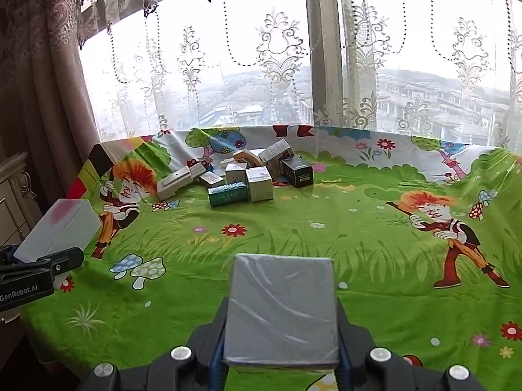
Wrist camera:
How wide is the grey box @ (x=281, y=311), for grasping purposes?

Approx. 0.039 meters.

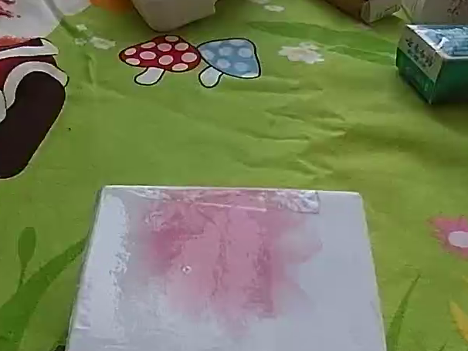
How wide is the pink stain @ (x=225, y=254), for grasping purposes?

Approx. 0.038 meters.

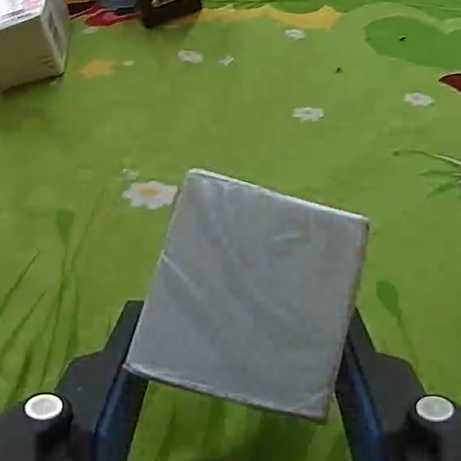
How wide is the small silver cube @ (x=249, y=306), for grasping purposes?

Approx. 0.039 meters.

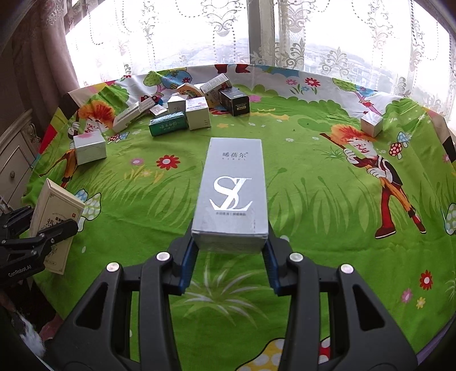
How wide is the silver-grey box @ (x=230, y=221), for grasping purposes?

Approx. 0.040 meters.

